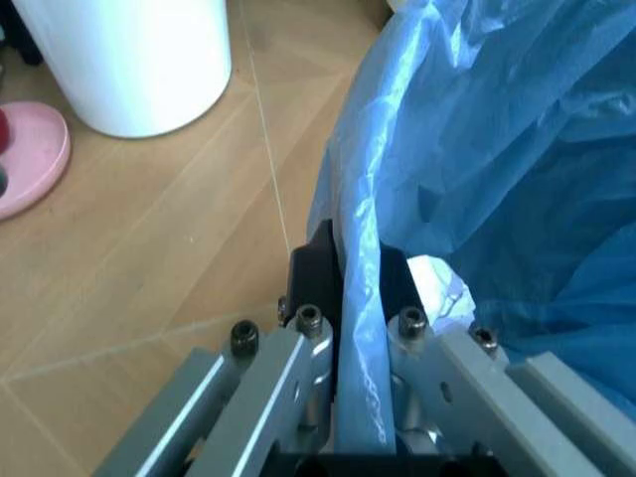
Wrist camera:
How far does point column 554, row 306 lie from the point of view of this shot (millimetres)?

209 millimetres.

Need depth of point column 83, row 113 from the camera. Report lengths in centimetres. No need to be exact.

61 centimetres.

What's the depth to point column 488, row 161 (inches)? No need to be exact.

8 inches.

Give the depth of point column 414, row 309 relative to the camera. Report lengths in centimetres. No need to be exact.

9 centimetres.

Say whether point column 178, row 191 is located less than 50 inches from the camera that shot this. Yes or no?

Yes.

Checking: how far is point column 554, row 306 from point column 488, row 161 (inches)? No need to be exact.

3 inches.

